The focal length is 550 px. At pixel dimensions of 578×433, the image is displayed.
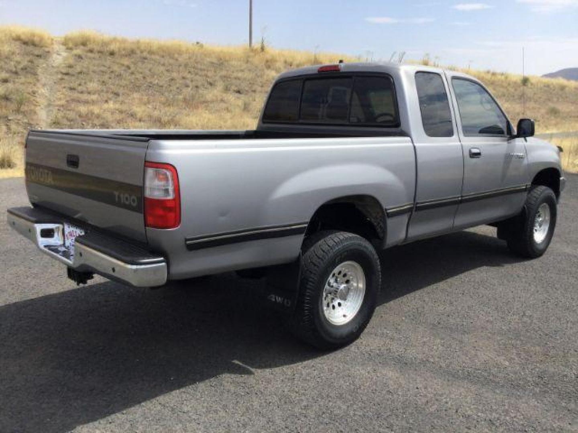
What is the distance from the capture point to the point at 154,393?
3.23 m

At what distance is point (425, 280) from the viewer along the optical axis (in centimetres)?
538

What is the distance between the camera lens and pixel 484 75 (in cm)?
4372

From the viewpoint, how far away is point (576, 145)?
16.0 meters

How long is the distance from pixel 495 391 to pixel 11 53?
90.1ft

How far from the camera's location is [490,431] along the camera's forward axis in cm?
293

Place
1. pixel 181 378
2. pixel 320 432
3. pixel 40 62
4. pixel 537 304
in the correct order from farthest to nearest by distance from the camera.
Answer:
1. pixel 40 62
2. pixel 537 304
3. pixel 181 378
4. pixel 320 432

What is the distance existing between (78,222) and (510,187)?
4.06 m

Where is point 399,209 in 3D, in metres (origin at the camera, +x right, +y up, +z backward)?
(0.83, 0.05, -4.16)

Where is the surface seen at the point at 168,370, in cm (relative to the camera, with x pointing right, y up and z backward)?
(-76, -98, -350)

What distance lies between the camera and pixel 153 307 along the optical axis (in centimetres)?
456

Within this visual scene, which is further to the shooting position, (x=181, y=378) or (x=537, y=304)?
(x=537, y=304)

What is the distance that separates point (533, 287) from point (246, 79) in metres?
26.0

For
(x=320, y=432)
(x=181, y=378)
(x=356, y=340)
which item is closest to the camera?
(x=320, y=432)

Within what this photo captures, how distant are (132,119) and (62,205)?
1741 centimetres

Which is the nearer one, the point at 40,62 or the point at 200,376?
the point at 200,376

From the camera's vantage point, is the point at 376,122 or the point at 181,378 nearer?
the point at 181,378

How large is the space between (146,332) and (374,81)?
8.77ft

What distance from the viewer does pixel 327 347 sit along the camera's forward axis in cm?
378

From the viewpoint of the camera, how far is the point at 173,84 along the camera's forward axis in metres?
26.7

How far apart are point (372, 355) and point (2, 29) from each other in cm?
3145

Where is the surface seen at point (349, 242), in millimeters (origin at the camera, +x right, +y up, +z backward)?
(409, -175, -3752)

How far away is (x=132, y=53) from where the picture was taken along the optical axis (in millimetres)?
30000
